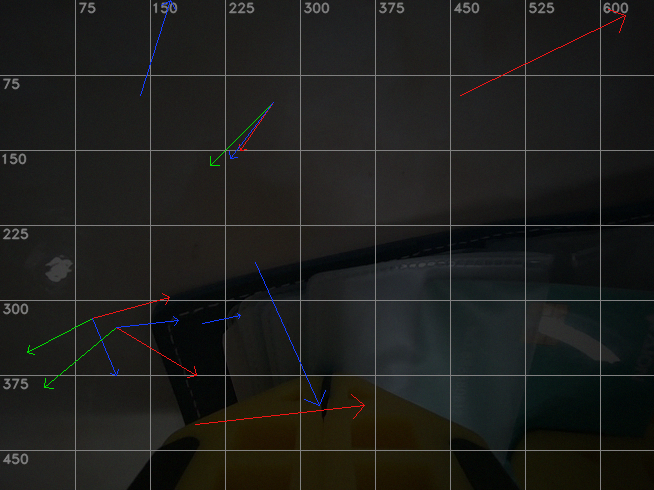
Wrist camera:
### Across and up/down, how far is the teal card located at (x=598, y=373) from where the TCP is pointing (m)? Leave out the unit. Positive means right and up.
(0.062, 0.007)

